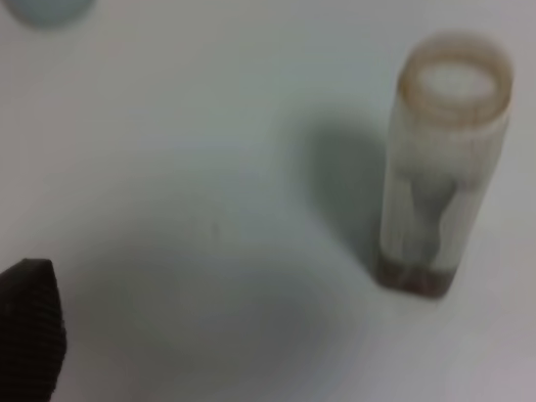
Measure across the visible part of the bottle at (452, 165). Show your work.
Actual size ≈ 3.8 cm
Edges: (387, 152), (491, 174)
Size in the image = √((491 − 387)² + (174 − 152)²) = 106 px
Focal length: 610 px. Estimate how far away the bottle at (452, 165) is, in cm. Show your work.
Distance = focal length × actual size ÷ size in the image = 610 × 3.8 ÷ 106 = 21.9 cm
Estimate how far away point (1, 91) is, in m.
0.438
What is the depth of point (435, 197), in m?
0.229
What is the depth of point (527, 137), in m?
0.381
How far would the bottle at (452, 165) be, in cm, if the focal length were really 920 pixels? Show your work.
Distance = focal length × actual size ÷ size in the image = 920 × 3.8 ÷ 106 = 33.0 cm
